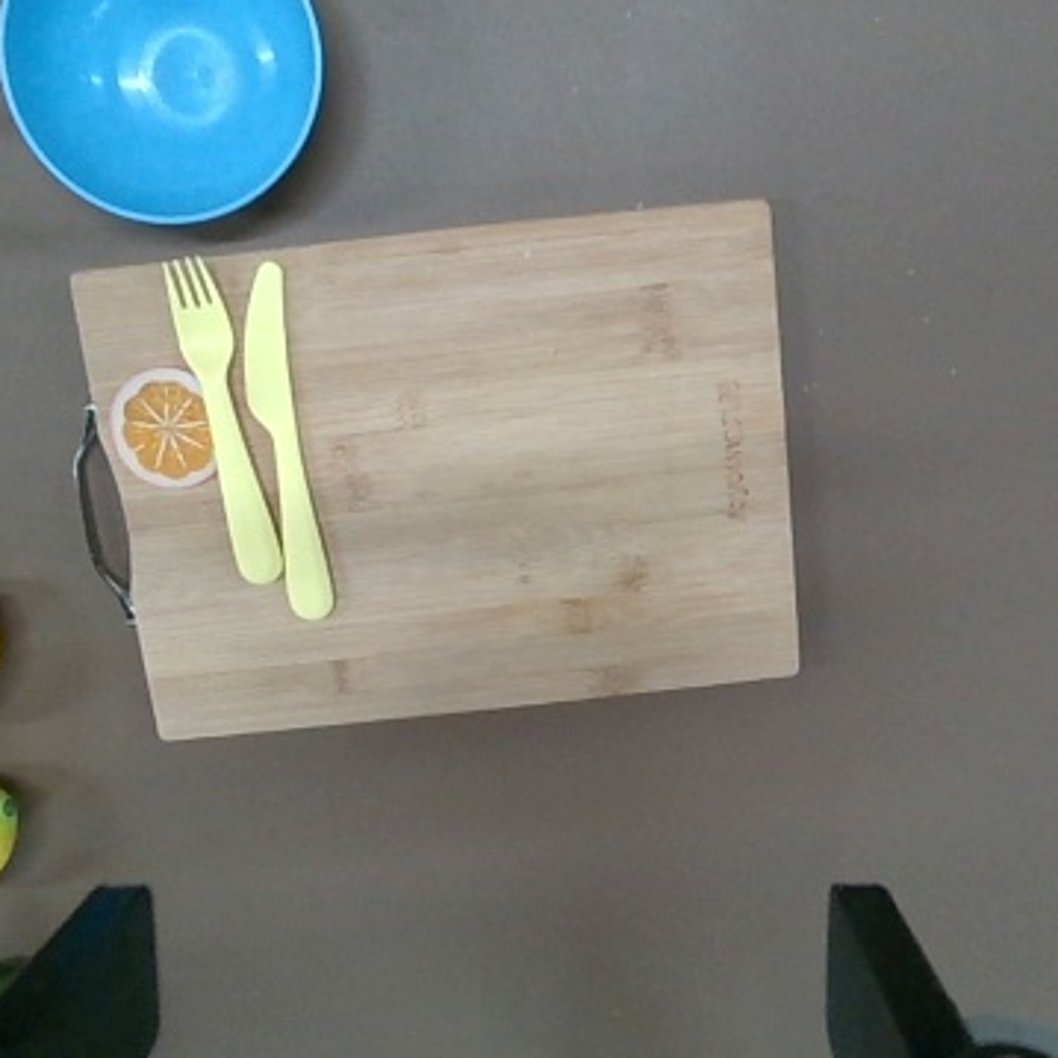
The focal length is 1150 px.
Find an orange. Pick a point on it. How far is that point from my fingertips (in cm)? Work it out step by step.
Where the fingertips would meet: pixel (494, 910), depth: about 16.4 cm
Orange: pixel (160, 428), depth: about 54.1 cm
Ahead = object depth - fingertip depth = 54.1 - 16.4 = 37.7 cm
Right of the fingertips: about -18.2 cm
Down from the fingertips: about -8.6 cm
Straight-line distance = sqrt(ahead^2 + right^2 + down^2) = sqrt(37.7^2 + (-18.2)^2 + (-8.6)^2) = 42.7 cm
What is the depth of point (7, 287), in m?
0.542
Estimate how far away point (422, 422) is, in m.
0.546
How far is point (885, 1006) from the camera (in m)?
0.120
